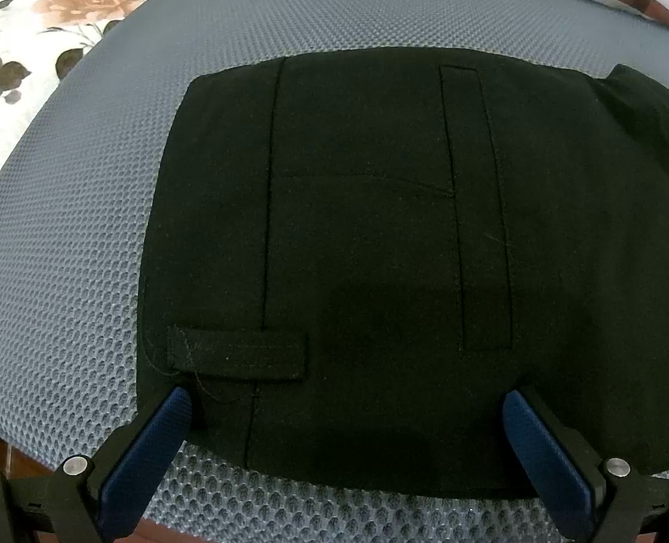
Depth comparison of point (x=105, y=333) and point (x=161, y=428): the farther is point (x=105, y=333).
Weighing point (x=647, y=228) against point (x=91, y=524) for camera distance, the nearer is point (x=91, y=524).
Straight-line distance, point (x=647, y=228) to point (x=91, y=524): two hundred three millimetres.
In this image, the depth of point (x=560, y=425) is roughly seventy-six millimetres.
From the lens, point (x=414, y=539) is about one hundred millimetres away.
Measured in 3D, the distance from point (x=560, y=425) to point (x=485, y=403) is twenty-eight millimetres.
